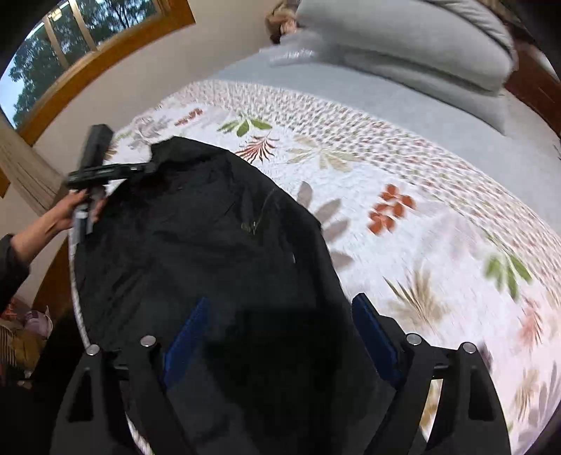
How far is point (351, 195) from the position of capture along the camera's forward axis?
306 mm

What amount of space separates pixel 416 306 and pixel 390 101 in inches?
19.96

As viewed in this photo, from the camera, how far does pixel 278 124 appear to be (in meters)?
0.430

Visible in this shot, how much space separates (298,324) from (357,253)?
0.373ft

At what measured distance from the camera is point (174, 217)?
0.996ft

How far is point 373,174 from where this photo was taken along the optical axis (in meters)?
0.317

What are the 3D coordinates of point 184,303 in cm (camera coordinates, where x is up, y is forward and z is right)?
(-7.6, 22.9, -11.1)

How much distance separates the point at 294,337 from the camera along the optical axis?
208 mm

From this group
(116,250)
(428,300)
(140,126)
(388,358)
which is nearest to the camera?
(388,358)

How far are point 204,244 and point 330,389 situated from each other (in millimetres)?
227

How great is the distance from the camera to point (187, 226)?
0.944 feet

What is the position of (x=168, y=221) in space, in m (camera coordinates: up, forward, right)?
(0.027, 0.301, -0.171)

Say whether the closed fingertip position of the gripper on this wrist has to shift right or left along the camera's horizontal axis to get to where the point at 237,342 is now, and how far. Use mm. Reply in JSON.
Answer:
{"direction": "left", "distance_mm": 46}

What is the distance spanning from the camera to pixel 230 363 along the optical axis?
7.81 inches

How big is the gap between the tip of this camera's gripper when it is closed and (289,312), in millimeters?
103

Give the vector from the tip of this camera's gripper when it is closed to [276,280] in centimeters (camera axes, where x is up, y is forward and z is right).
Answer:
(-1.0, 11.2, -0.4)

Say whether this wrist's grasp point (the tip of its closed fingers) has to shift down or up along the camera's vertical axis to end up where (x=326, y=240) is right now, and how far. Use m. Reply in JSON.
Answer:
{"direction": "up", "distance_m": 0.035}

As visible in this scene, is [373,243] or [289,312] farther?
[373,243]

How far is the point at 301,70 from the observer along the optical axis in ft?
1.903

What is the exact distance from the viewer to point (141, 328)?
221 millimetres

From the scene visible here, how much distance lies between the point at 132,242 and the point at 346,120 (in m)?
0.479

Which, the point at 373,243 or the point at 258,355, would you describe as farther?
the point at 373,243

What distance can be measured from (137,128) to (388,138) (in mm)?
761

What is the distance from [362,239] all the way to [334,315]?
108 mm

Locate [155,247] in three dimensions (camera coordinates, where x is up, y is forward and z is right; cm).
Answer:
(-1.2, 27.7, -17.9)

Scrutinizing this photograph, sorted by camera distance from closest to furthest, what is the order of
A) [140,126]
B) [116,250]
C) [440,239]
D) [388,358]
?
[388,358], [440,239], [116,250], [140,126]
